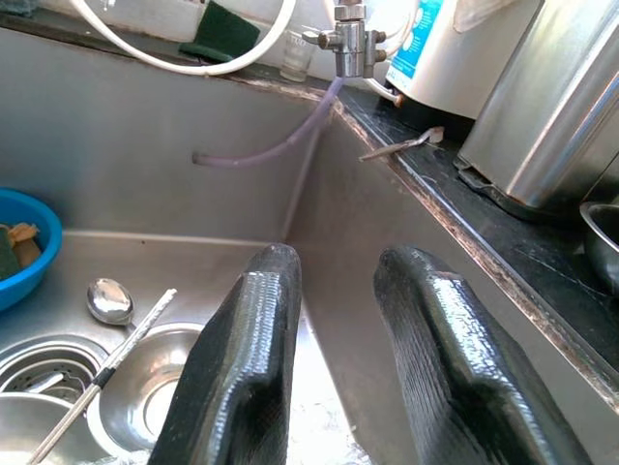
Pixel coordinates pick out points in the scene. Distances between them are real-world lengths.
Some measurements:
**Measure how far the spot at 204,260 and the spot at 528,345 are from each other.**
15.3 inches

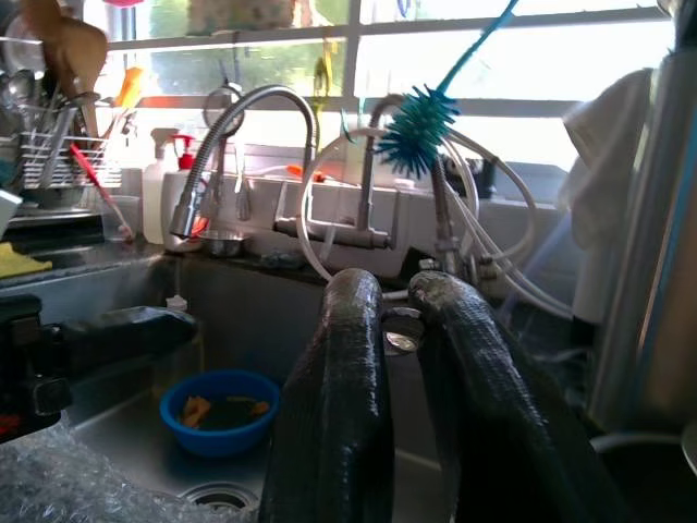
**Measure how far the spot at 660,83 and the spot at 365,26 are from each other.**
18.4 inches

